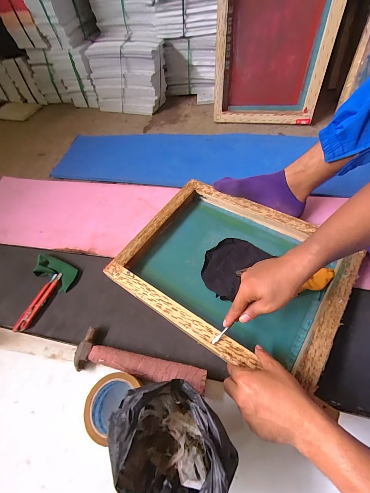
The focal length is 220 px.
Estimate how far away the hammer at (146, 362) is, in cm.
43.3
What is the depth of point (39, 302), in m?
0.531
